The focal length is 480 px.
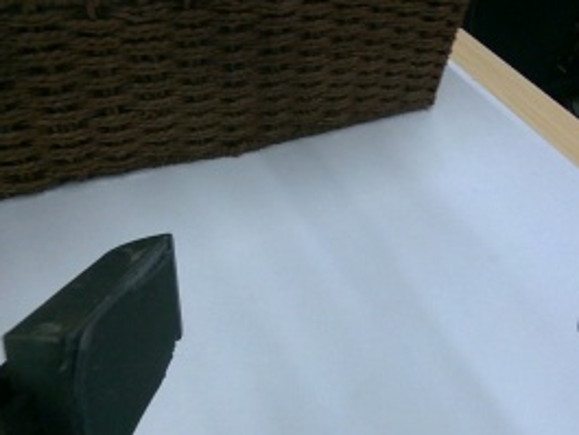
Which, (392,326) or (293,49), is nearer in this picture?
(392,326)

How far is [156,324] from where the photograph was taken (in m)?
0.08

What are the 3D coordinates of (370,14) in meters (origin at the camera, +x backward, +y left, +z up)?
(-0.310, -0.054, 0.133)

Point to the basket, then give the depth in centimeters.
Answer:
(158,73), 27.9 centimeters

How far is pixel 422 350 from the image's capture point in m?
0.26

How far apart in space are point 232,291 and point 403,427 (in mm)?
115

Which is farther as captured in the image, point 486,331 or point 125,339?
point 486,331

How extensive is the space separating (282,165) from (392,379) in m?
0.17

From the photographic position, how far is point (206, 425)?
0.22 meters

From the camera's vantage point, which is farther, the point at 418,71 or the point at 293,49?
the point at 418,71

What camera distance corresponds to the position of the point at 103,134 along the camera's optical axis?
292mm

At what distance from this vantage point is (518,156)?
379 mm

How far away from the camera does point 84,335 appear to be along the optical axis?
0.207 feet

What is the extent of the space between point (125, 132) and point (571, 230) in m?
0.31

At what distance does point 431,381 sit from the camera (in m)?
0.24

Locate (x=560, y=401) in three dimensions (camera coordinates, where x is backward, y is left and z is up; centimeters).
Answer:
(-24.1, -14.7, -10.0)

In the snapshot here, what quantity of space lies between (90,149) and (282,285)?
14.0 centimetres

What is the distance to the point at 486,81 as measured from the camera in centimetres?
49.1
